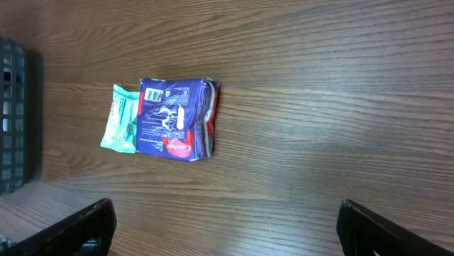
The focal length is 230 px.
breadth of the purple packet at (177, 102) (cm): 12.4
